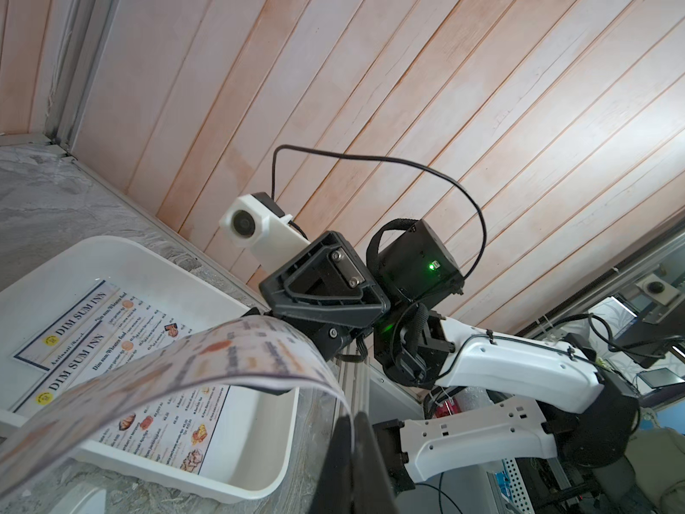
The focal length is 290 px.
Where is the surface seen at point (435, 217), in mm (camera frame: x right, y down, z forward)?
(199, -78, 607)

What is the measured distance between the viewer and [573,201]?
0.564 metres

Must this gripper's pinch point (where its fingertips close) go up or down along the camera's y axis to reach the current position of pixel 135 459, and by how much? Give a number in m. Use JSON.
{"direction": "down", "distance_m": 0.129}

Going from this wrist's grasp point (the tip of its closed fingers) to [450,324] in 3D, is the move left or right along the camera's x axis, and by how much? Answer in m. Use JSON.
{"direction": "right", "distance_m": 0.114}

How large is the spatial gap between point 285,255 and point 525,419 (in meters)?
0.368

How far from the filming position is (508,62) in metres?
0.492

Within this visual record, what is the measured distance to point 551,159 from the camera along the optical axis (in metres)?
0.540

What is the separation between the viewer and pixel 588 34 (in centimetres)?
46.5

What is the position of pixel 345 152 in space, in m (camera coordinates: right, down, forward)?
(0.006, -0.191, 0.570)

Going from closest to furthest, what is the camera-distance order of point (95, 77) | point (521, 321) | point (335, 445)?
point (335, 445), point (95, 77), point (521, 321)

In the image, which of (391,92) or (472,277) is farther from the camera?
(472,277)

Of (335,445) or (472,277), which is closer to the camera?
(335,445)

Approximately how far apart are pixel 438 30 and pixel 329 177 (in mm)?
298

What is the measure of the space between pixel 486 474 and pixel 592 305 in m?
0.519

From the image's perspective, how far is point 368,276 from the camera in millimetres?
202

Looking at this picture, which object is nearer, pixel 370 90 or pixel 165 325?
pixel 165 325

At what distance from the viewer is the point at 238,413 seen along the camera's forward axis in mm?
444

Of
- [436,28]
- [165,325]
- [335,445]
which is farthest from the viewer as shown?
[436,28]

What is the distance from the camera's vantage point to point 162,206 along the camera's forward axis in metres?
0.633

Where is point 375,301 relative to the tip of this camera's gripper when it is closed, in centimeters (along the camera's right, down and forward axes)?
(1.8, -2.5, 9.2)

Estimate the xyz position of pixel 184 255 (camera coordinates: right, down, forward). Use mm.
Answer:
(-307, -3, 575)

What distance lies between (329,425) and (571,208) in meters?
0.627

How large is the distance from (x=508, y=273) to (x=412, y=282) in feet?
1.611

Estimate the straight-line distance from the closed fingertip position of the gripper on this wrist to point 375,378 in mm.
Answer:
671

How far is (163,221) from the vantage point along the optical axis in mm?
648

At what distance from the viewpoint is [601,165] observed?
0.533 m

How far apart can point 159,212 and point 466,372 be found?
0.660 m
